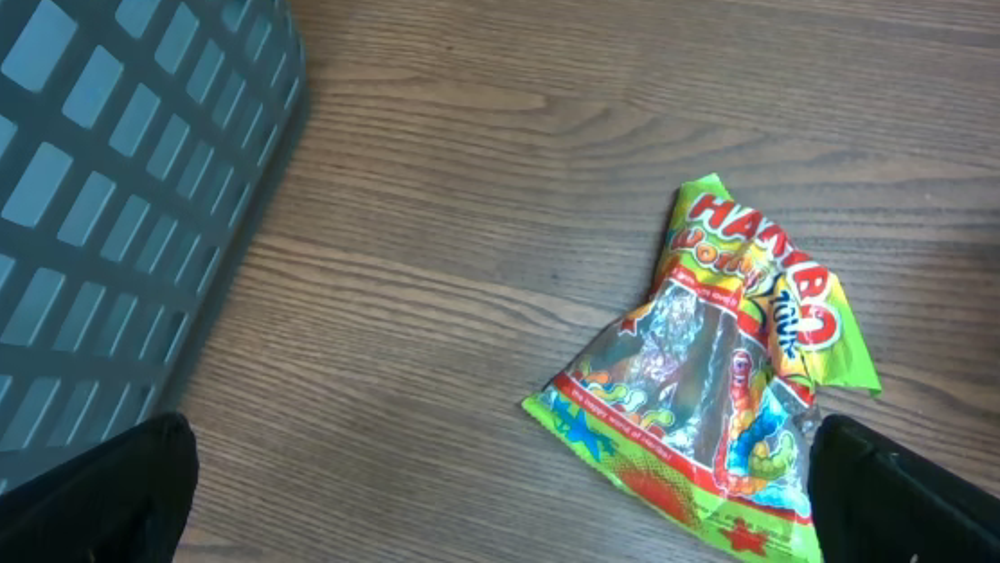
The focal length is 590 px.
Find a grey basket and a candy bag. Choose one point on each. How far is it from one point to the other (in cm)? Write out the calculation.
Grey basket: pixel (110, 60), depth ≈ 19.6 cm
Candy bag: pixel (678, 407), depth ≈ 26.6 cm
Difference across the image ≈ 25.5 cm
Depth difference = 26.6 - 19.6 = 7.0 cm
Total distance = √(difference across the image² + depth difference²) = √(25.5² + 7.0²) = 26.4 cm
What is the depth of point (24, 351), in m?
0.20
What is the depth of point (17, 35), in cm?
16.4
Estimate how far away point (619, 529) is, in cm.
28.5
